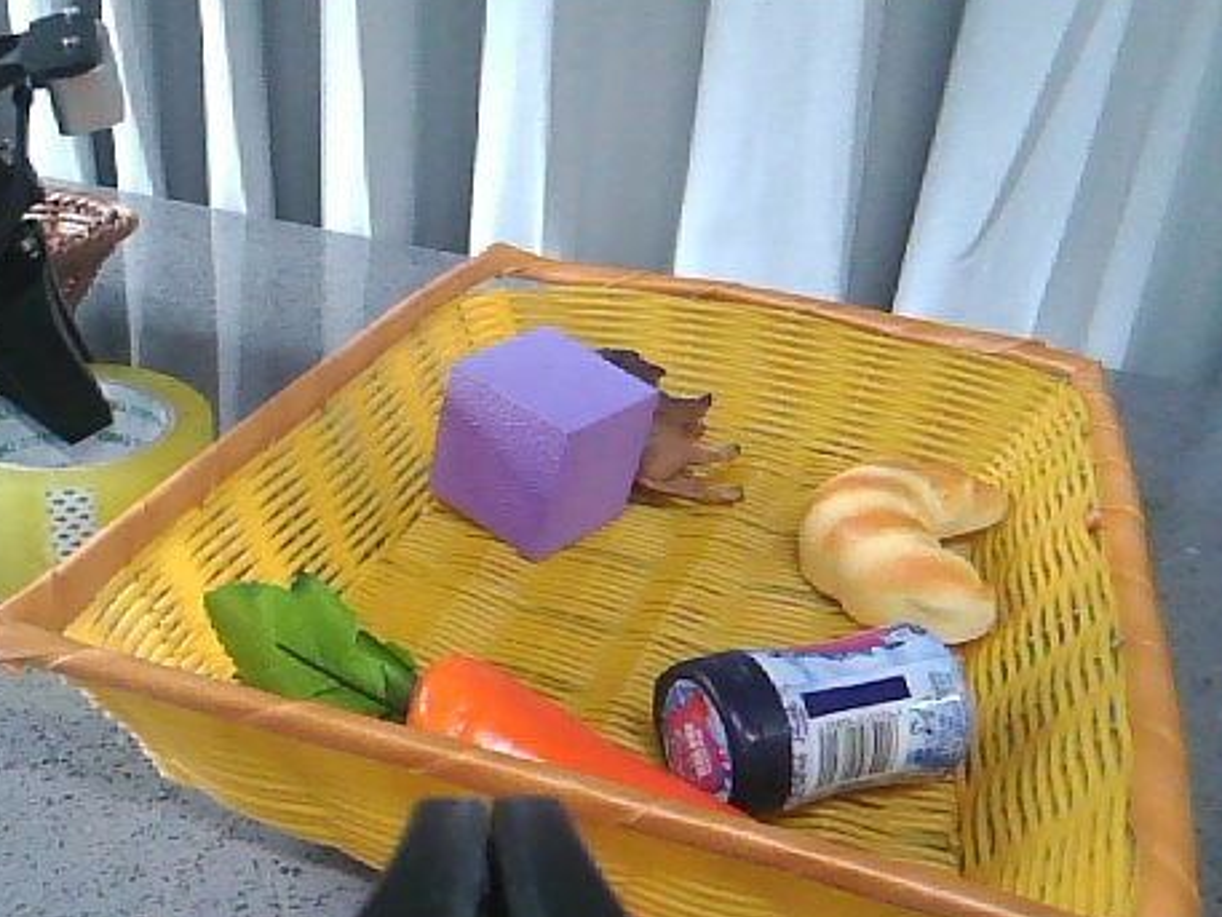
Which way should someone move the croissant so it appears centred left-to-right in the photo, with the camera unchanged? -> Left
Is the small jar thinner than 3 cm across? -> Nope
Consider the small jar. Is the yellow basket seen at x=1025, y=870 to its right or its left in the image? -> Right
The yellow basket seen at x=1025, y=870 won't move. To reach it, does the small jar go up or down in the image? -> Down
